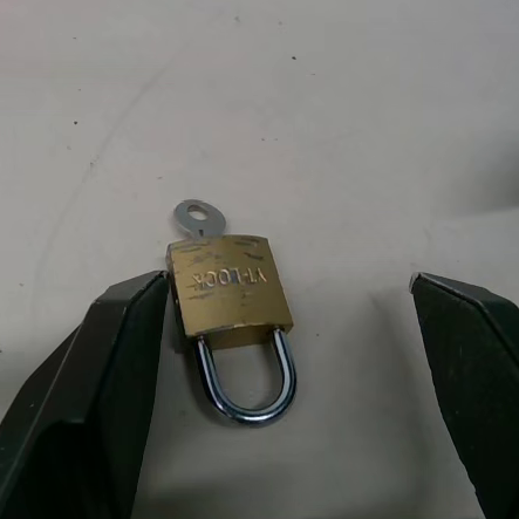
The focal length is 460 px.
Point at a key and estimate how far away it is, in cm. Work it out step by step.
Pixel: (199, 220)
Edge pixels: (175, 218), (224, 218)
Apparent size = 224 - 175 = 49 px
Actual size ≈ 1.2 cm
Depth = focal length · actual size / apparent size = 460 · 1.2 / 49 = 11.3 cm
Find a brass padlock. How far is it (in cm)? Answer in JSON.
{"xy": [229, 285], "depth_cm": 9.6}
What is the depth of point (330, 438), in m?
0.092
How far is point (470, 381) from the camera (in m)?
0.078
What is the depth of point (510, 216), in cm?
14.0
